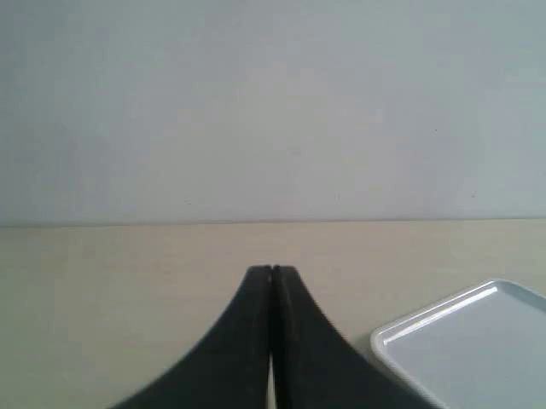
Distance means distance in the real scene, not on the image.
distance from point (519, 119) to point (523, 315) is roughly 34.7 cm
Of point (227, 279) and point (138, 238), the one sitting further away is point (138, 238).
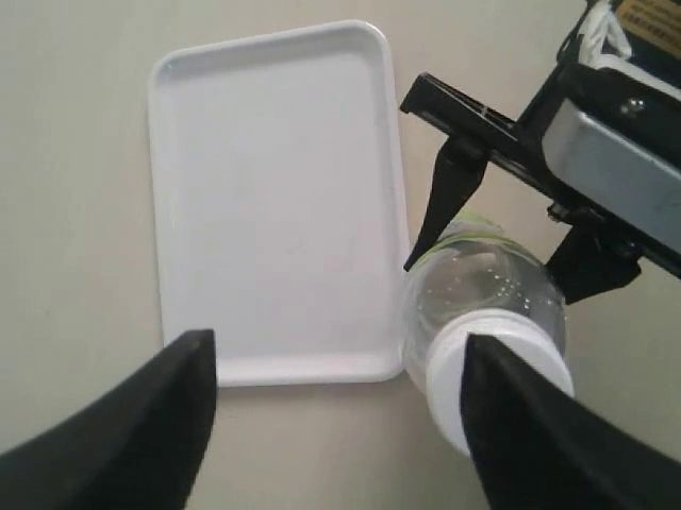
distance from point (646, 462) to point (22, 385) is roughly 50.1 cm
Of point (22, 385) and point (554, 268), the one sitting further away is point (22, 385).
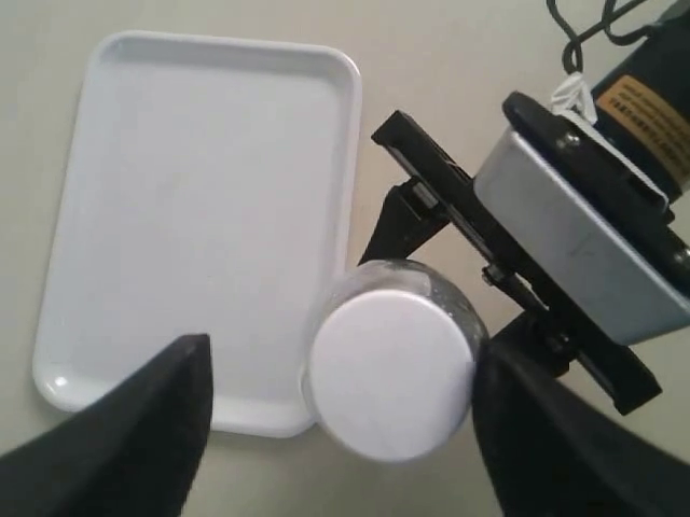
distance from point (42, 406) to point (120, 409) is roughly 33.6 cm
Of point (619, 189) and point (413, 495), the one sitting further away is point (413, 495).
